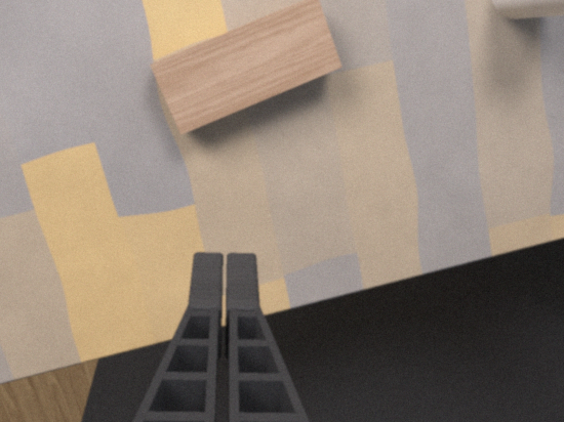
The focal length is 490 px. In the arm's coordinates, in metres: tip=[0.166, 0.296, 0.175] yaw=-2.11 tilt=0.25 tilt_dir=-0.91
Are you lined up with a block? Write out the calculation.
Block: pixel (247, 65)
Where the gripper would land: (208, 189)
Error right in the image ≈ 0.017 m
Error up in the image ≈ 0.067 m
Image right, in the arm's axes = (cos(yaw), sin(yaw)) = (cos(-2.11), sin(-2.11)) = (-0.513, -0.858)
Image up, in the arm's axes = (-sin(yaw), cos(yaw)) = (0.858, -0.513)
Move = error right × image right + error up × image up = 0.017 × (-0.513, -0.858) + 0.067 × (0.858, -0.513) = (0.049, -0.049) m
Goal = tip + move = (0.166, 0.296) + (0.049, -0.049) = (0.215, 0.247) m
Length of the move = √(0.049² + (-0.049)²) = 0.069 m
Lined up (within 0.02 m)? 0.069 ≥ 0.02, so no
